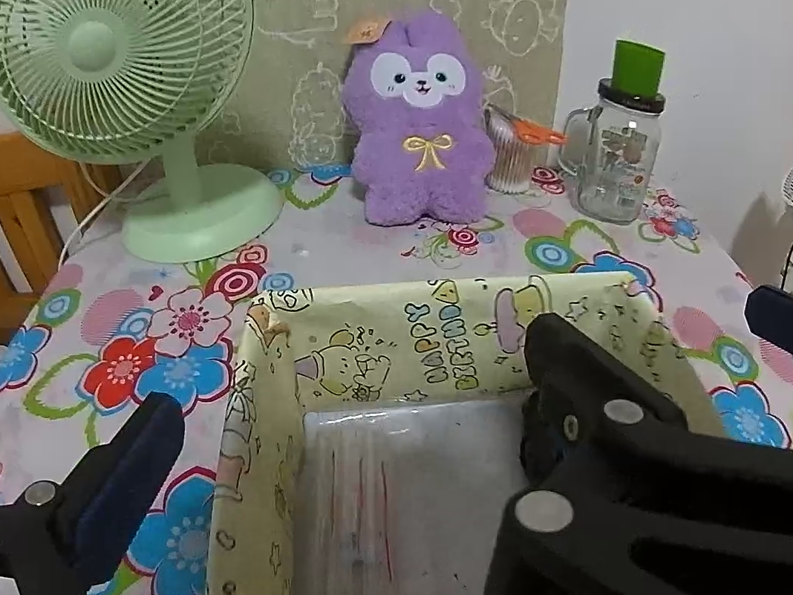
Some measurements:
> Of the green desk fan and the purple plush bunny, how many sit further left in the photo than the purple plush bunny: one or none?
One.
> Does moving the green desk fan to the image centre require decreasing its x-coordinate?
No.
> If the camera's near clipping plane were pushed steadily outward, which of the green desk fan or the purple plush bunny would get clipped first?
The green desk fan.
